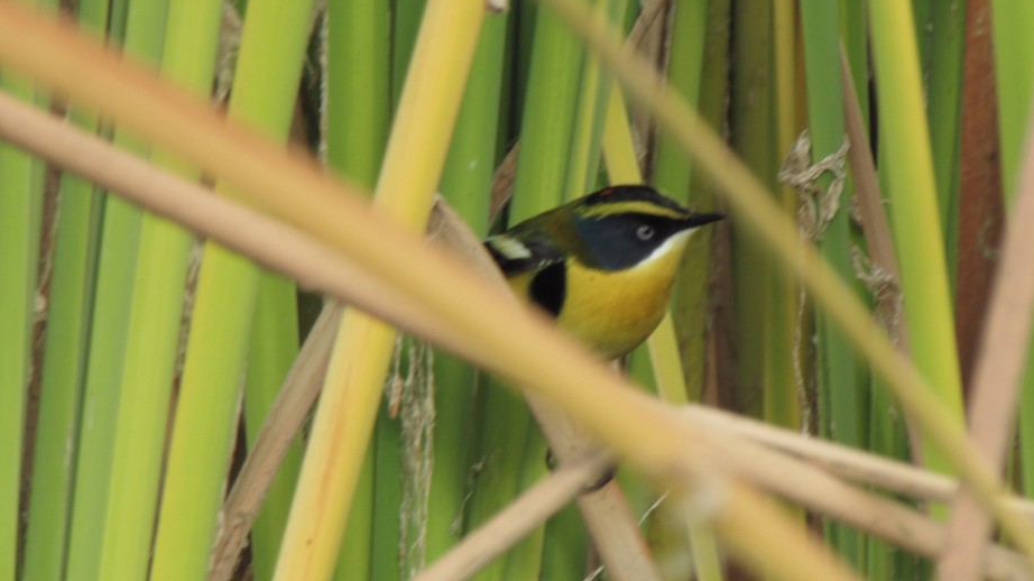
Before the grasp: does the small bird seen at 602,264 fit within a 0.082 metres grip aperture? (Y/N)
Y

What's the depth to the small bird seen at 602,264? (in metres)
Roughly 0.380 metres

